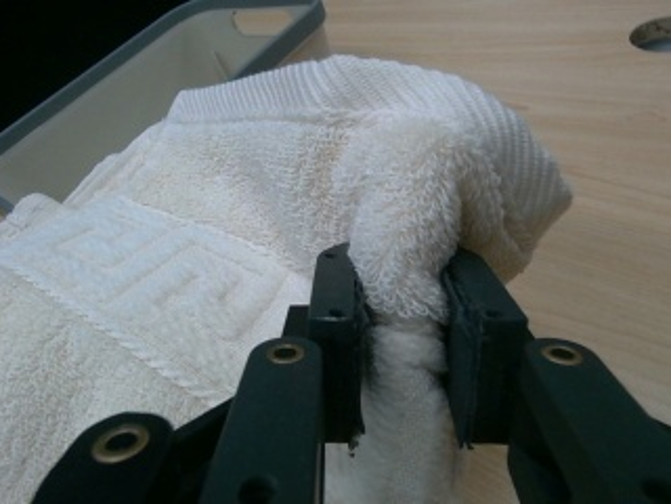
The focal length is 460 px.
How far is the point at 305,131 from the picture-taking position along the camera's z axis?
11.2cm

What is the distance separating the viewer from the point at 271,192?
0.125 m

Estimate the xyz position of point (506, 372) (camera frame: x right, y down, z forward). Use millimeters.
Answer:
(28, 19, 72)

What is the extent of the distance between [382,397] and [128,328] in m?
0.056

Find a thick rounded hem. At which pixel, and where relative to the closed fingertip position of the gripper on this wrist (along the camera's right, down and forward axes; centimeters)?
(405, 276), offset (-0.1, -0.2, -2.8)

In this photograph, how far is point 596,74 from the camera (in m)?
0.314

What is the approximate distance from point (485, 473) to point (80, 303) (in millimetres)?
158

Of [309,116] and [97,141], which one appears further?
[97,141]

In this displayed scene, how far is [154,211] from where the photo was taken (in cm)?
15.7

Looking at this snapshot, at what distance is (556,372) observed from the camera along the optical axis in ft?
0.206

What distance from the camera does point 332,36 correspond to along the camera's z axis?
1.650ft

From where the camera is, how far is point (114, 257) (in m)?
0.126

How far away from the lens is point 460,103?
95 millimetres

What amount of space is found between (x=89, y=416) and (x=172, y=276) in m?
0.036

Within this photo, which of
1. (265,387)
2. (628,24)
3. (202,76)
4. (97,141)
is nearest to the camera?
(265,387)

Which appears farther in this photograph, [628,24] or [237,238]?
[628,24]

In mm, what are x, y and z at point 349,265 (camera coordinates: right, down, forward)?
(3, 3, 90)

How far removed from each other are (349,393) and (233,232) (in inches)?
2.81
